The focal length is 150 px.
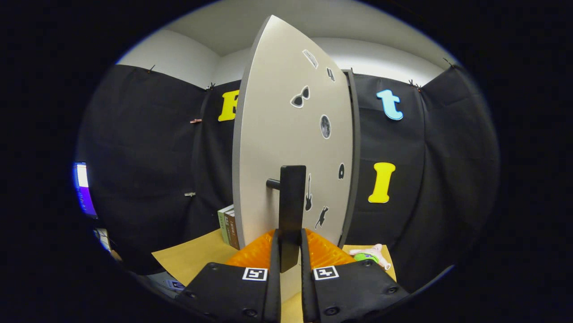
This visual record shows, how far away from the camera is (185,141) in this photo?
948 millimetres

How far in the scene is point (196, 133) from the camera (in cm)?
104.4

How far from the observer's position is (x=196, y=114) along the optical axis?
1.003m

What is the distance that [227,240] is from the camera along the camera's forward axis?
365 millimetres

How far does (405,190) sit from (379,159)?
1.008 ft

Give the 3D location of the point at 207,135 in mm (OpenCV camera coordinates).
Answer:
(-671, -301, 1044)

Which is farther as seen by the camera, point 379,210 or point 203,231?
point 203,231

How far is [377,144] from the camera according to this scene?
76.4 centimetres

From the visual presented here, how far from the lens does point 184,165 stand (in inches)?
37.73

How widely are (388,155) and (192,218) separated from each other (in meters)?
1.583

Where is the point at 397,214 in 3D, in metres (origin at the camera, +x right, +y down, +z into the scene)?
(0.718, 0.359, 0.741)

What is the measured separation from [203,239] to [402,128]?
1.196 m

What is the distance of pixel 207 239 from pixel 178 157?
87.1cm

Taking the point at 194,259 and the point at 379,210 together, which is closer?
the point at 194,259

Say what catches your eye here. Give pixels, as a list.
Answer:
- guitar (308,194)
- round moon-like disc (325,126)
- cat (321,217)
- small soft toy (370,255)

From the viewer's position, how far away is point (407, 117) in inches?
27.03

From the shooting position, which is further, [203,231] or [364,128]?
[203,231]

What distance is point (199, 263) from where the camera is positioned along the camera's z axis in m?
0.247
